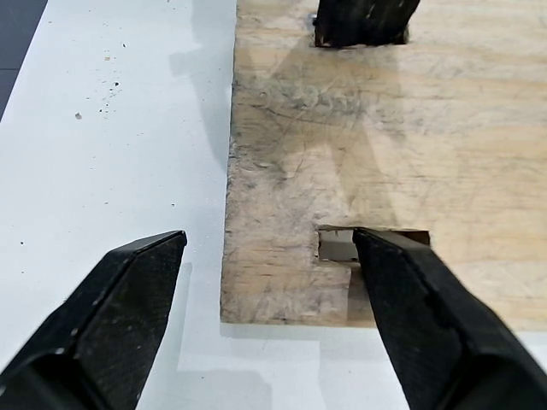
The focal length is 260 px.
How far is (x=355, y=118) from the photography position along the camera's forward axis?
12.0 cm

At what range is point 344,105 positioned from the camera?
121mm

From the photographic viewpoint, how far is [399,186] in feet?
0.37

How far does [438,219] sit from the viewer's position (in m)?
0.11

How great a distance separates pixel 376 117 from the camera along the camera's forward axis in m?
0.12

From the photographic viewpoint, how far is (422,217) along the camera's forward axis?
4.31 inches

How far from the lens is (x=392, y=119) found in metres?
0.12

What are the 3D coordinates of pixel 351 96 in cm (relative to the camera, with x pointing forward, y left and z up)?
(12.2, -3.8, 5.9)

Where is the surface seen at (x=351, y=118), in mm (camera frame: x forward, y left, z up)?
(120, -38, 48)

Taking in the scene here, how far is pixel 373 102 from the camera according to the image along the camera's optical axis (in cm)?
12.1

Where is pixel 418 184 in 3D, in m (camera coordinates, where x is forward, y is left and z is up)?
(0.113, -0.064, 0.016)

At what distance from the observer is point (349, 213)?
109 mm
